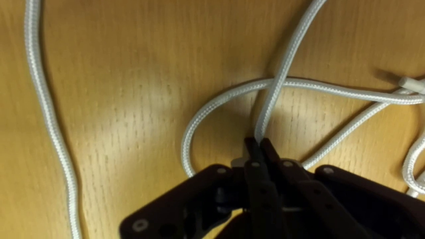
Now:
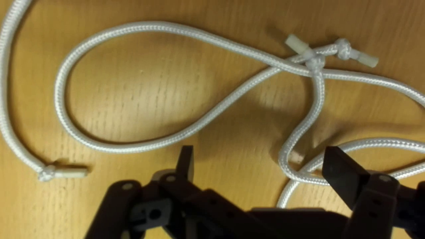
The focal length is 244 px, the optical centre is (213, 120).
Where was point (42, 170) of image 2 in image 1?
hidden
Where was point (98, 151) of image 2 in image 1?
hidden
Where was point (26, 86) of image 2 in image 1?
[168, 156]
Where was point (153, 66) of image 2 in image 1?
[282, 116]
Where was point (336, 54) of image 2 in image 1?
out of view
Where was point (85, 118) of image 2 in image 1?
hidden
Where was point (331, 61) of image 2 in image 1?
out of view
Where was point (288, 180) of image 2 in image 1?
[407, 188]
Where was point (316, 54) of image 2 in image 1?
out of view
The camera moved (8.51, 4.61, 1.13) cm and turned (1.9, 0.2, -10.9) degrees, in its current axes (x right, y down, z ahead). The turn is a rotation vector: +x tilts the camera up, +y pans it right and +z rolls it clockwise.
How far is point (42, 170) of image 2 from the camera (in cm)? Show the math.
Same point in image 1: hidden, so can't triangulate
Depth by eye ≈ 16.7 cm
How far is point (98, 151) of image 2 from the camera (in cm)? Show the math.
Same point in image 1: hidden, so can't triangulate
Depth by eye ≈ 17.2 cm
